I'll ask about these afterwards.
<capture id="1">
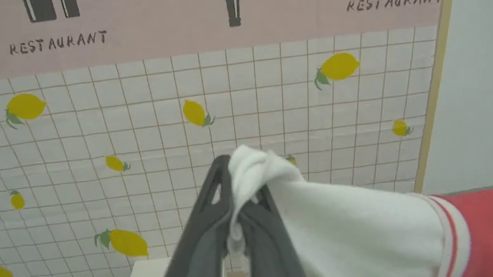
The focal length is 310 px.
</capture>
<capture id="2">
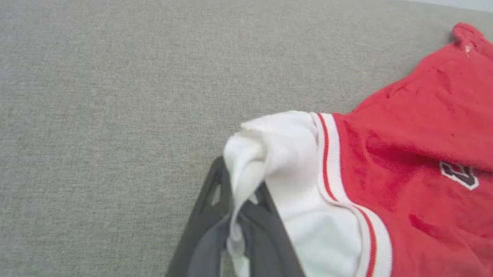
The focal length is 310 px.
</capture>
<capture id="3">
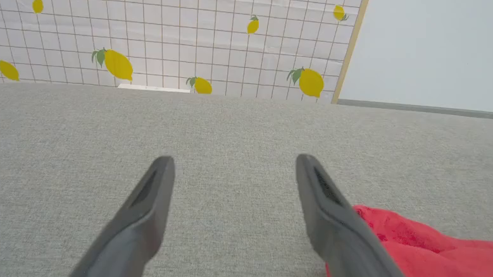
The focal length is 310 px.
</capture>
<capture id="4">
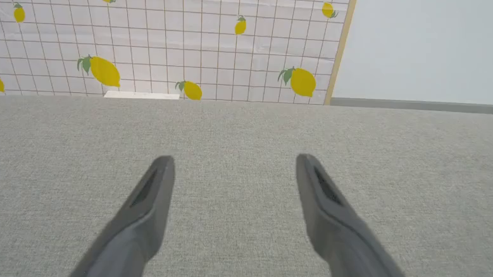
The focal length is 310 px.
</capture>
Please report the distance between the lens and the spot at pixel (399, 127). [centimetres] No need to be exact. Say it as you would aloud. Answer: Forty-one centimetres
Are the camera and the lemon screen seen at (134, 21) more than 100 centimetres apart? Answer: No
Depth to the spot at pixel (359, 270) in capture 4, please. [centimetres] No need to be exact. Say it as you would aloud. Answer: Seven centimetres
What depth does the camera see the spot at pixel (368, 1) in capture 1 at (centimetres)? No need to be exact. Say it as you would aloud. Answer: Fifty-five centimetres
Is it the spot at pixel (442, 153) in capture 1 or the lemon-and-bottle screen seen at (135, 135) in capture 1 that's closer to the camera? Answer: The lemon-and-bottle screen seen at (135, 135) in capture 1
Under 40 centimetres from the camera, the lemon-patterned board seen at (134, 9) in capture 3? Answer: No
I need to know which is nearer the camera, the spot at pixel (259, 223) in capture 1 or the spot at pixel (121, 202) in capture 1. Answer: The spot at pixel (259, 223) in capture 1
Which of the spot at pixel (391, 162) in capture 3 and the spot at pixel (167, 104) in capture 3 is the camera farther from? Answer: The spot at pixel (167, 104) in capture 3
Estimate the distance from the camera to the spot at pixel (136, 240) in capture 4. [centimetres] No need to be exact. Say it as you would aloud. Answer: Seven centimetres
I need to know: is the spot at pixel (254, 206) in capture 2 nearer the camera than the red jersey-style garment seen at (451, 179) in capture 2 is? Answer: Yes
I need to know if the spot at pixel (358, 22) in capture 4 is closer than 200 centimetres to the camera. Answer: Yes
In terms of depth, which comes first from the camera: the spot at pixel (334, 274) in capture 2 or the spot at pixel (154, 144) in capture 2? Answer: The spot at pixel (334, 274) in capture 2
